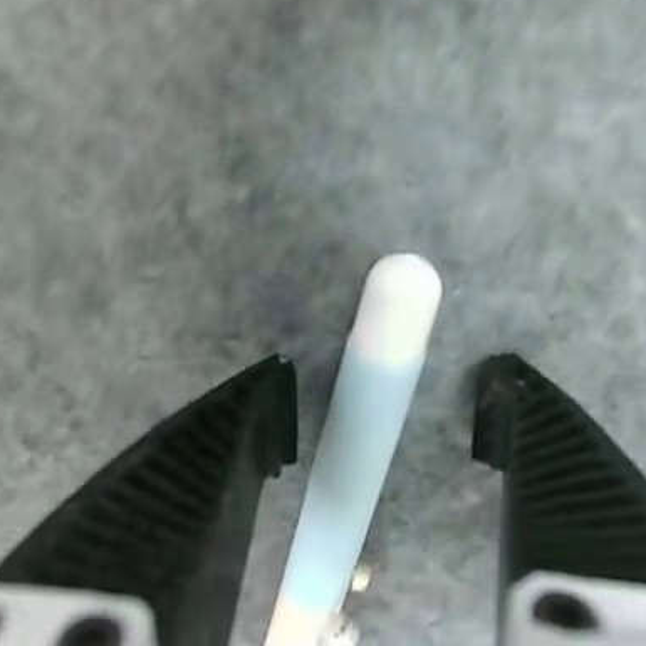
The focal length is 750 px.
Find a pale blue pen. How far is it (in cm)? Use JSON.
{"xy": [369, 395], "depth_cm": 13.9}
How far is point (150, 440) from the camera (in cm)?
10.3
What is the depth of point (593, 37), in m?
0.115
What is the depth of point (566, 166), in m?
0.125
